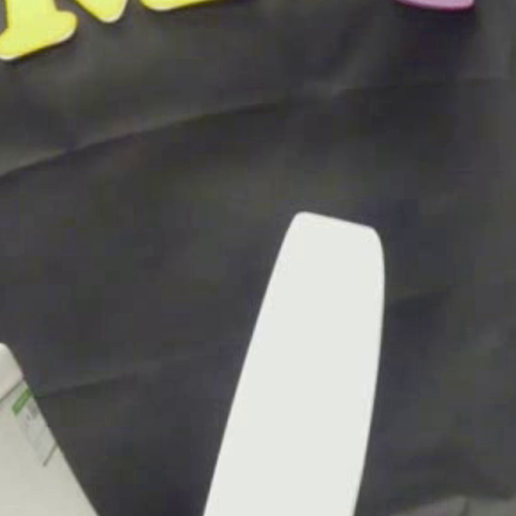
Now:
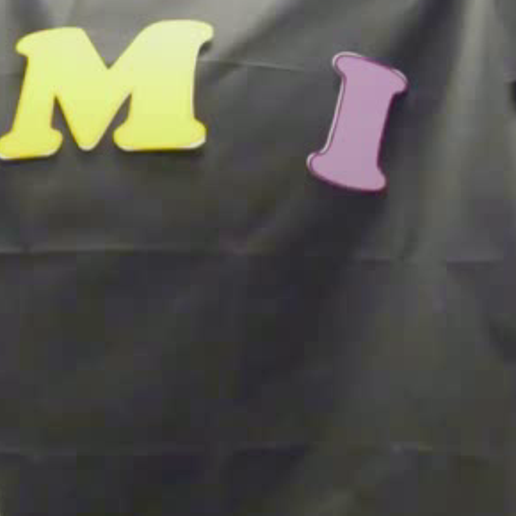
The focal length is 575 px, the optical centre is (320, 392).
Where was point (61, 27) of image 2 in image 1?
out of view
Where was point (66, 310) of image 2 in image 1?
[146, 200]
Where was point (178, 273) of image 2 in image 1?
[268, 129]
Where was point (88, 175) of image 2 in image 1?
[122, 49]
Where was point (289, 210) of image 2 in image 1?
[376, 39]
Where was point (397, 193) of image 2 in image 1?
[489, 9]
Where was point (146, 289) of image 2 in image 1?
[235, 155]
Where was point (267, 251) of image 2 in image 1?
[365, 88]
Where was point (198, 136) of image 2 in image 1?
out of view
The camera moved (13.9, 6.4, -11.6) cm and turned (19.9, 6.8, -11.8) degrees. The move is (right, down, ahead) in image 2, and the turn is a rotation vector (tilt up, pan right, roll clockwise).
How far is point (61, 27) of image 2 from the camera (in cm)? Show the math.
Same point in image 1: out of view, so can't triangulate
Estimated depth ≈ 80.8 cm
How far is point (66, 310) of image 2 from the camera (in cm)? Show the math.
Same point in image 1: (146, 200)
Lens distortion: too large to triangulate
Estimated depth ≈ 93.9 cm
